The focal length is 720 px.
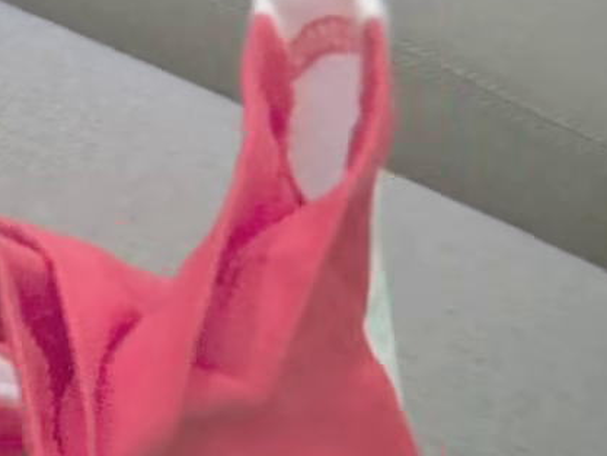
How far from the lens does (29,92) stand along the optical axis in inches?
12.40

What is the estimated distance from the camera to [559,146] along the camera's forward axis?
471mm

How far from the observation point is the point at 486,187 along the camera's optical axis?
48.4cm

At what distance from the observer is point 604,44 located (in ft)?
1.55

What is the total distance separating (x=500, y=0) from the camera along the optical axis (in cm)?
47.4

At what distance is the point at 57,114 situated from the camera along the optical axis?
309 millimetres

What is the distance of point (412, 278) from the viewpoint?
293 millimetres

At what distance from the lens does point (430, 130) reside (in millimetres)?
474

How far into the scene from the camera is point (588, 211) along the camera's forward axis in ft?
1.58

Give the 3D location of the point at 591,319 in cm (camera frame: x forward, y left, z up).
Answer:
(30.5, -10.2, -3.6)

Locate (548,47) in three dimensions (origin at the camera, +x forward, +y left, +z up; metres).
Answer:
(0.468, -0.123, 0.091)
